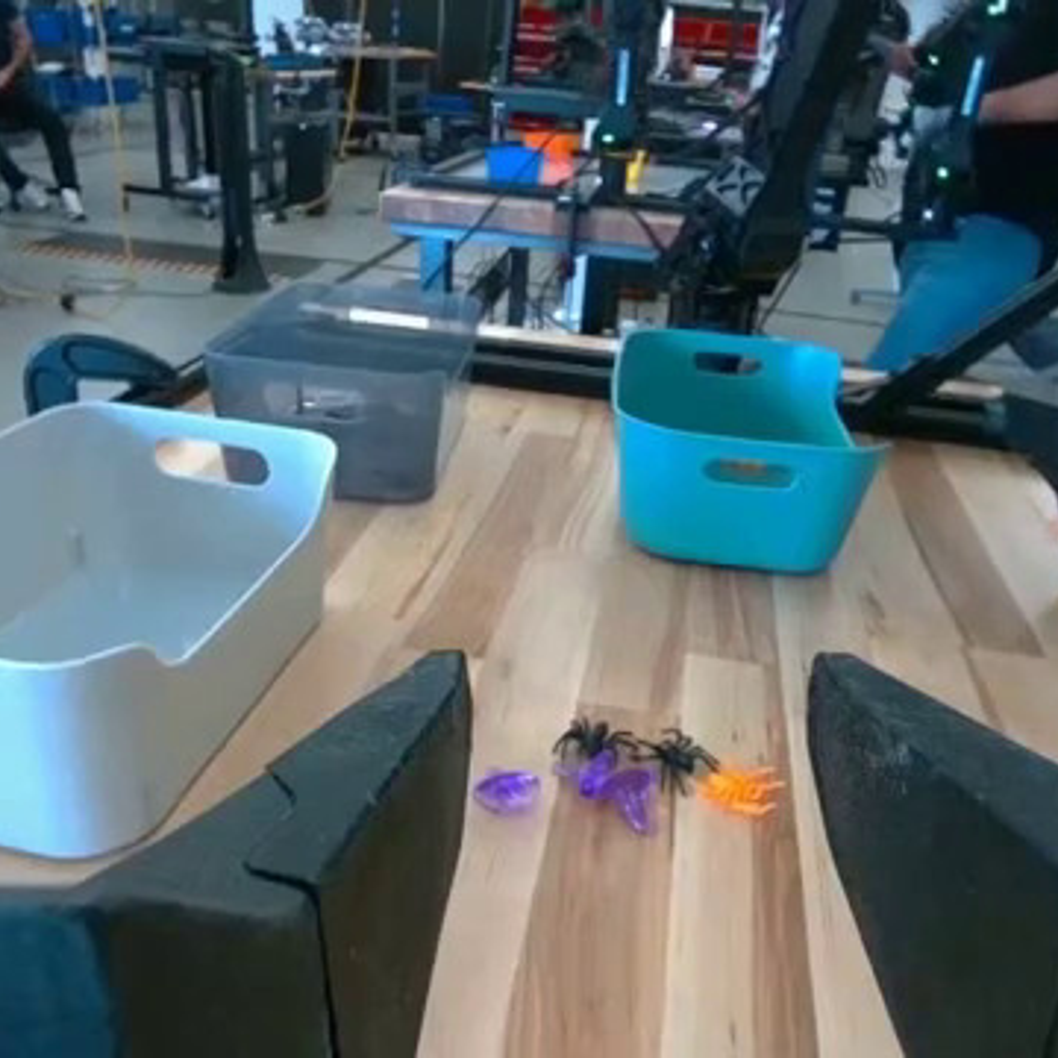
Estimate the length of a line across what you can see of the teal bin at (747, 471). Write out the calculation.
Real span ≈ 12.9 cm
Opposite edges: (620, 440), (877, 466)
Apparent span = √((877 − 620)² + (466 − 440)²) = 258 px
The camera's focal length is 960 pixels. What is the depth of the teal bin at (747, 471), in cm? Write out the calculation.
Distance = focal length × real span ÷ apparent span = 960 × 12.9 ÷ 258 = 48.0 cm
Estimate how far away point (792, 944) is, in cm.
29.7
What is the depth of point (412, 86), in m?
4.230
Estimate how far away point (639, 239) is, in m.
1.718
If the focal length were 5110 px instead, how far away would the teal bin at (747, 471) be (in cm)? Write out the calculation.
Distance = focal length × real span ÷ apparent span = 5110 × 12.9 ÷ 258 = 255.5 cm
